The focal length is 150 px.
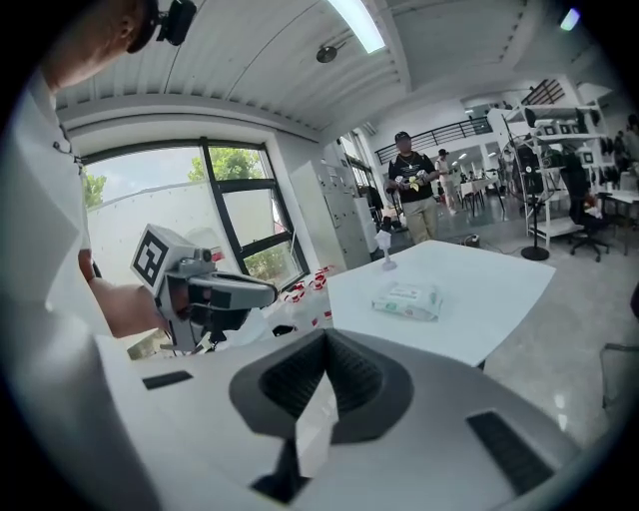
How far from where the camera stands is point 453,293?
1.187ft

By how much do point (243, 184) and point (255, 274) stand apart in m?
1.178

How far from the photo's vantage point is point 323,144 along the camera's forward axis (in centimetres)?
275.5

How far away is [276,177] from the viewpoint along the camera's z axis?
82.56 inches

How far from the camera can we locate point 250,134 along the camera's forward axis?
1635 mm

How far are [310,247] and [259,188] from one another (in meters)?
1.113

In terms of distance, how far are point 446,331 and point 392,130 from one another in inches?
318.52

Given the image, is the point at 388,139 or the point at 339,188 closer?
the point at 339,188

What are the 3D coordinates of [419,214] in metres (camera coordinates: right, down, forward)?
(1.218, -0.496, 1.702)

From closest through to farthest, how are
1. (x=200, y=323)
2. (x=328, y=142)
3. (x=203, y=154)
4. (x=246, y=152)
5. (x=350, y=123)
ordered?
(x=200, y=323) → (x=203, y=154) → (x=246, y=152) → (x=350, y=123) → (x=328, y=142)

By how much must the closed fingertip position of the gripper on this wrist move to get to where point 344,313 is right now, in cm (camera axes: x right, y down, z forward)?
(7.8, 15.6, 38.4)

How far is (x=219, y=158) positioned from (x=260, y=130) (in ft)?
2.234

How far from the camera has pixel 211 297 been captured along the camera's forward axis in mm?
144

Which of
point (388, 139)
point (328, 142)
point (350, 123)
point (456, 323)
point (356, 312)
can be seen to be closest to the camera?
point (456, 323)

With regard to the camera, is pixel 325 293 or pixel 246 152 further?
pixel 246 152

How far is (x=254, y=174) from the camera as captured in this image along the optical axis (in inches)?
75.36

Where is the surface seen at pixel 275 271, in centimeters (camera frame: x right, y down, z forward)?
(-69.2, 26.9, 205.0)

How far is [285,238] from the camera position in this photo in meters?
2.162

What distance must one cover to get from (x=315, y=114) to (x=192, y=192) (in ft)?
7.568

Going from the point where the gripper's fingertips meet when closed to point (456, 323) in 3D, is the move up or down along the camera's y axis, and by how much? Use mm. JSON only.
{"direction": "down", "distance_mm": 115}

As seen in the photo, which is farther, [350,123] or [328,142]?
[328,142]

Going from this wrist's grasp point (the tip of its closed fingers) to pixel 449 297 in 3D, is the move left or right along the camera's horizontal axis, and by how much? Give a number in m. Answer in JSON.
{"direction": "right", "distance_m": 0.375}

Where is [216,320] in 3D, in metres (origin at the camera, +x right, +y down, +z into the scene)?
(-0.151, 0.095, 0.173)

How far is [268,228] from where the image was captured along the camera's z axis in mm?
2055

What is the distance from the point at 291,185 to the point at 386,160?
6398 millimetres

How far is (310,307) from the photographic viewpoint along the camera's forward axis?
1.403m

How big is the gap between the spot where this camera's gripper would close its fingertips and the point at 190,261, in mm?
181
